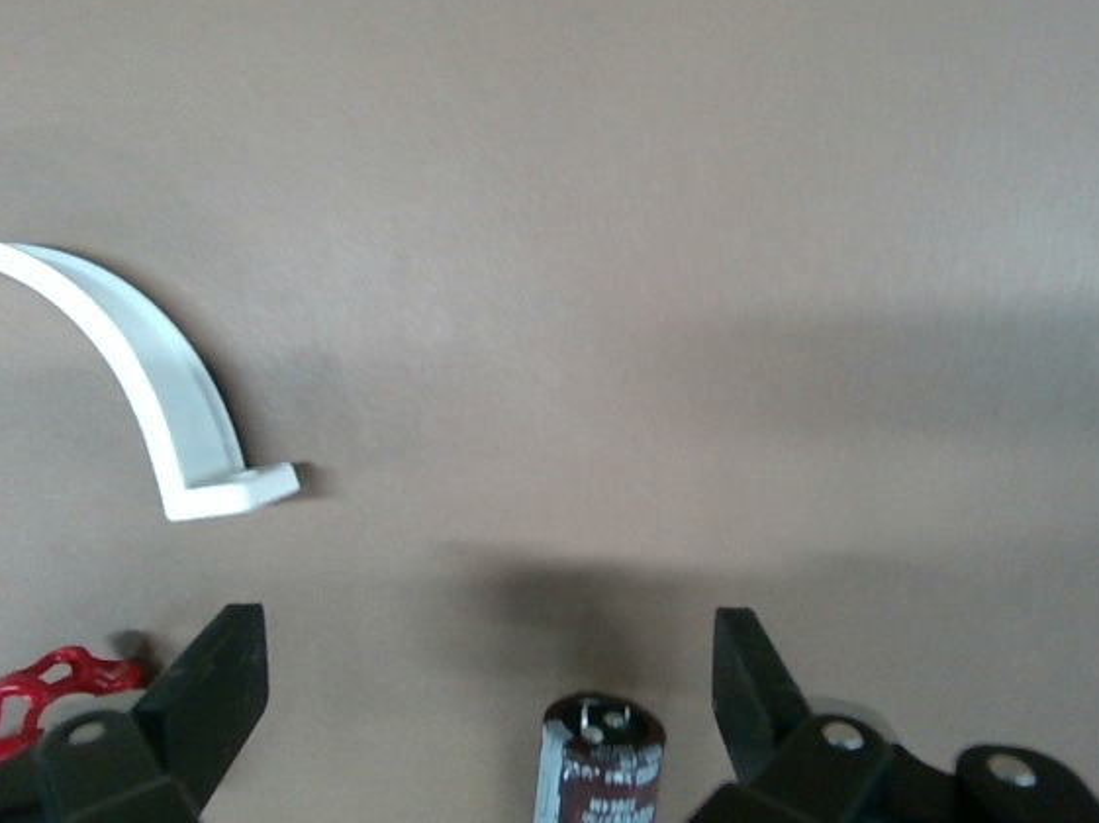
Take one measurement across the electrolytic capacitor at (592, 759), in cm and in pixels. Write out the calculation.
Actual size ≈ 2.8 cm
Edges: (541, 755), (660, 766)
Size in pixels = √((660 - 541)² + (766 - 755)²) = 120 px
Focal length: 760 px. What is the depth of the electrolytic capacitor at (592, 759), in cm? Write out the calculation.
Depth = focal length × actual size / size in pixels = 760 × 2.8 / 120 = 17.7 cm
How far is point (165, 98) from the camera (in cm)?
21.6
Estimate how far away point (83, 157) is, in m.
0.221
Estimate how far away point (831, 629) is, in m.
0.190
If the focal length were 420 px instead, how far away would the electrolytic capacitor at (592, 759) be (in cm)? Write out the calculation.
Depth = focal length × actual size / size in pixels = 420 × 2.8 / 120 = 9.8 cm
